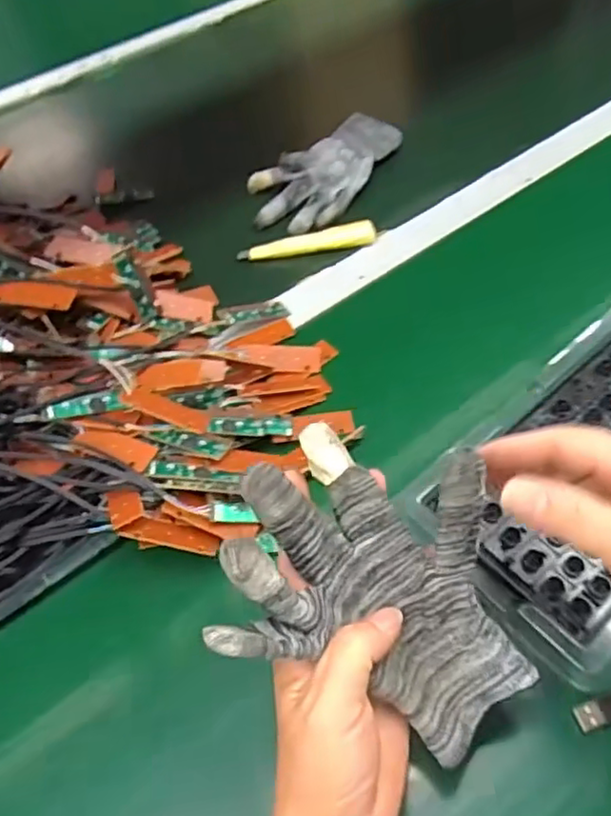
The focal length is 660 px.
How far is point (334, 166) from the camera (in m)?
0.636
